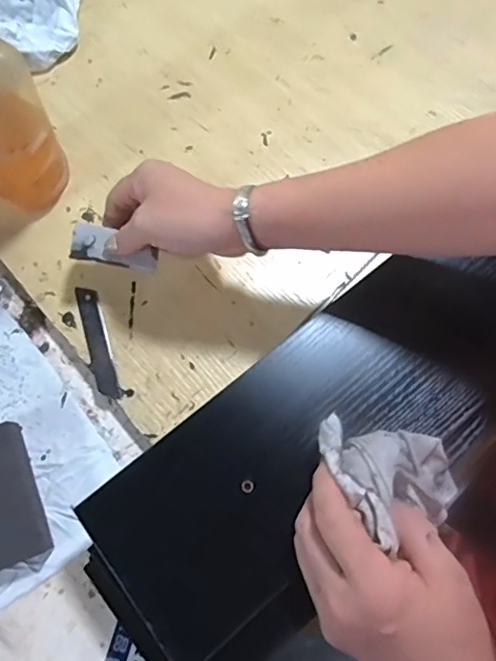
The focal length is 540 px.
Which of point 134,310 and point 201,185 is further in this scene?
point 134,310

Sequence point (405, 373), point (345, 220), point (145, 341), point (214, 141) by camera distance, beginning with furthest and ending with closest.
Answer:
point (214, 141) → point (145, 341) → point (405, 373) → point (345, 220)

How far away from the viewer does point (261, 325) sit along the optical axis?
1.499 feet

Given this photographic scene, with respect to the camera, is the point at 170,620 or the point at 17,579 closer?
the point at 170,620

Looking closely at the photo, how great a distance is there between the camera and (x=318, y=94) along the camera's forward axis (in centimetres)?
52.1

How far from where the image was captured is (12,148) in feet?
1.269

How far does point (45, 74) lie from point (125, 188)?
0.716 feet

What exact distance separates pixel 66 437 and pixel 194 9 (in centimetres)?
45.3

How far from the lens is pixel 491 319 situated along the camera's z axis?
1.556 feet

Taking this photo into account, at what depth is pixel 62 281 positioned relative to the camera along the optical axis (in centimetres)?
46.1

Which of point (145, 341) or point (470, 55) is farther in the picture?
point (470, 55)

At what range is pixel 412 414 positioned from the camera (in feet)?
1.242

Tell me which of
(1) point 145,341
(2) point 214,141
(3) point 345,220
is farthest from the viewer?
(2) point 214,141

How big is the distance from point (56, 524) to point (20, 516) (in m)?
0.027

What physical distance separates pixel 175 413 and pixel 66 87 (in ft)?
1.122

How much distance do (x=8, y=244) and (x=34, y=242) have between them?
0.074 ft

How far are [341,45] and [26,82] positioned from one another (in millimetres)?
323

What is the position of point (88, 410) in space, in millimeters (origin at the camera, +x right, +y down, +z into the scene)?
(-132, 65, 448)

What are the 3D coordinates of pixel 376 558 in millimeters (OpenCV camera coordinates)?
(69, 121, 303)

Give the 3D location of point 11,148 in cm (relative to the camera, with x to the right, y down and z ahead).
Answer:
(-17.6, -13.5, 38.6)

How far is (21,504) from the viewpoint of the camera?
1.362ft

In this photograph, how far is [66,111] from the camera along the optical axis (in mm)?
510

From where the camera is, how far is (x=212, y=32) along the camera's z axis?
54.4cm
